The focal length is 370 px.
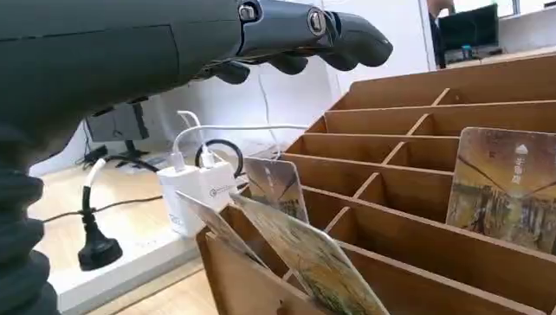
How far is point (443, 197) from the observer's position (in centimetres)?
16.2

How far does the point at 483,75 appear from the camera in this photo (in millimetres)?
202

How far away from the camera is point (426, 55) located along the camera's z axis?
55.2 centimetres

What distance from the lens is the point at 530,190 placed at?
127 mm

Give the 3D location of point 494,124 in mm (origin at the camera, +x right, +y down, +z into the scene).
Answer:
(108, -17, 178)

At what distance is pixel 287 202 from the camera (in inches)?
7.59

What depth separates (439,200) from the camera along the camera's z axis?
16.4 cm

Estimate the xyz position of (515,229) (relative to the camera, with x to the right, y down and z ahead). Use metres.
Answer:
(0.087, 0.027, 0.130)

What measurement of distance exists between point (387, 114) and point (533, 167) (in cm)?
11.3

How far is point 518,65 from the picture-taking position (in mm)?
186

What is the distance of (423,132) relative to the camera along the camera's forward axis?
20.7 centimetres

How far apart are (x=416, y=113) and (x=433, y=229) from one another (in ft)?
0.314

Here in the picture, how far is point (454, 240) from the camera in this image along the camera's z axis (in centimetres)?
13.2

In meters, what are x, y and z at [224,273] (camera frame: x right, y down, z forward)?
(-0.033, 0.072, 0.232)
